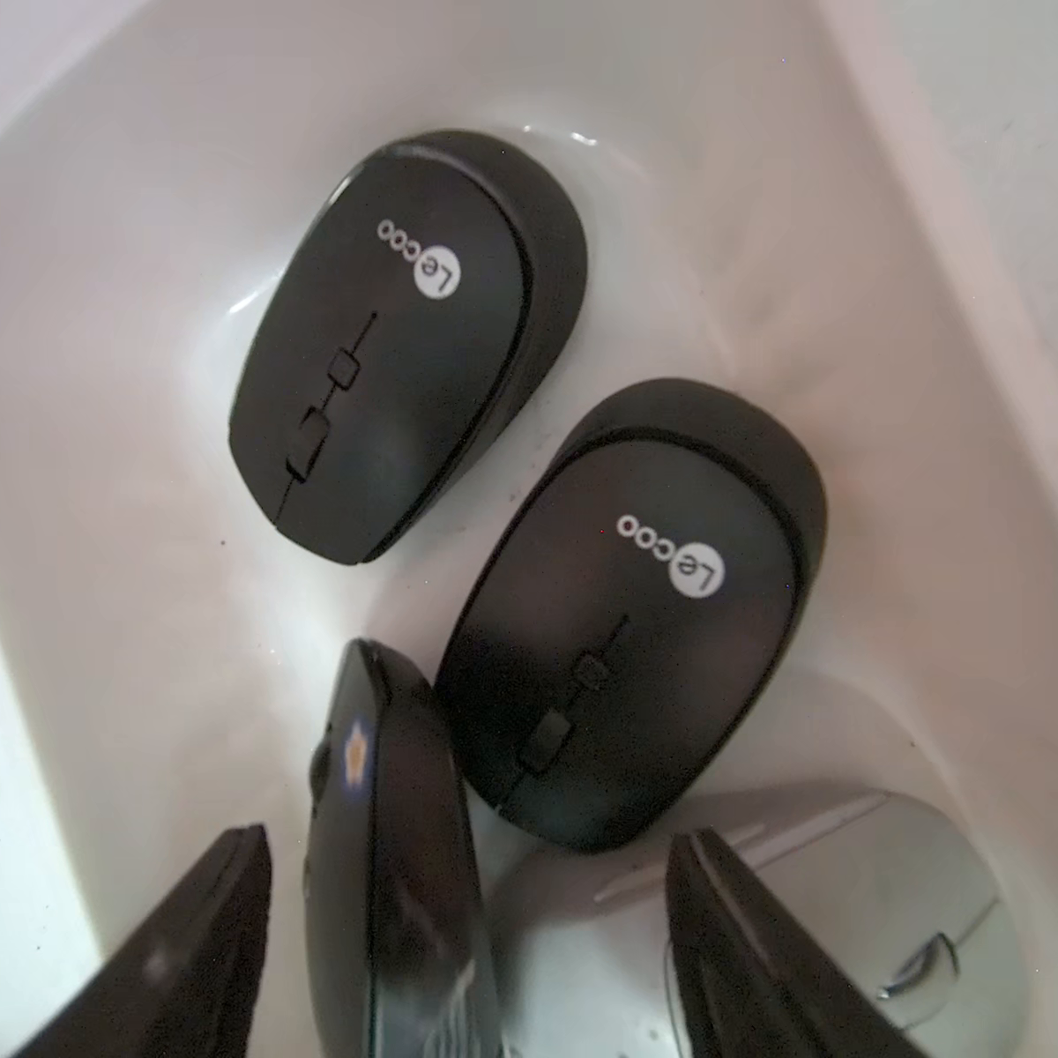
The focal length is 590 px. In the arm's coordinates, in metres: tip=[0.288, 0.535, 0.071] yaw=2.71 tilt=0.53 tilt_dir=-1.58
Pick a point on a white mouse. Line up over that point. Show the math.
White mouse: at (864, 861)
Spot straight below the gripper: (514, 795)
Error right in the image ≈ 0.063 m
Error up in the image ≈ -0.004 m
Image right, in the arm's axes = (cos(yaw), sin(yaw)) = (cos(2.71), sin(2.71)) = (-0.908, 0.418)
Image up, in the arm's axes = (-sin(yaw), cos(yaw)) = (-0.418, -0.908)
Move = error right × image right + error up × image up = 0.063 × (-0.908, 0.418) + (-0.004) × (-0.418, -0.908) = (-0.056, 0.030) m
Target = tip + move = (0.288, 0.535) + (-0.056, 0.030) = (0.232, 0.565) m
Length of the move = √((-0.056)² + 0.030²) = 0.064 m
Lined up to begin with (within 0.02 m)? 0.064 ≥ 0.02, so no
